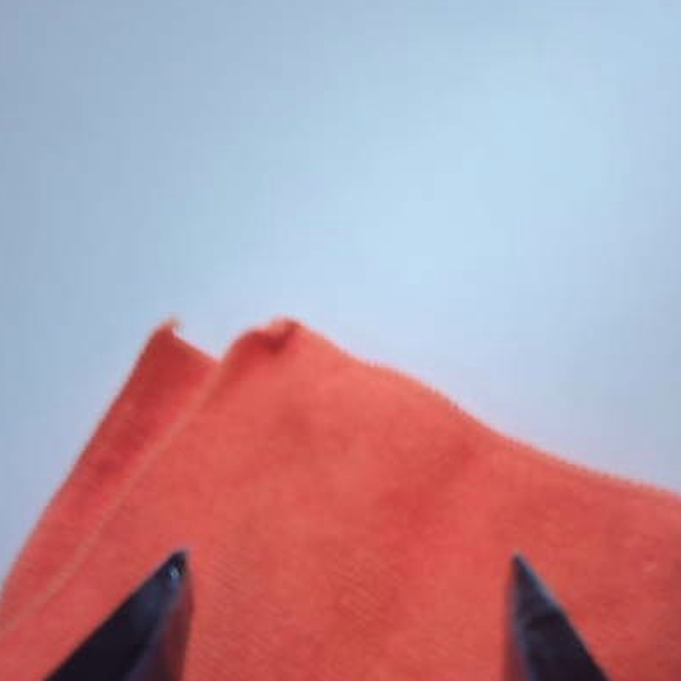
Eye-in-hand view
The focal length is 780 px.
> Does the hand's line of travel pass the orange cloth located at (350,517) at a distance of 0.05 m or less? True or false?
false
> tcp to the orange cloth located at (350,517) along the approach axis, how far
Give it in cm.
9.3 cm
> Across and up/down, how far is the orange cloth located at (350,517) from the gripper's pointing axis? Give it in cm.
left 1.1 cm, then down 8.6 cm
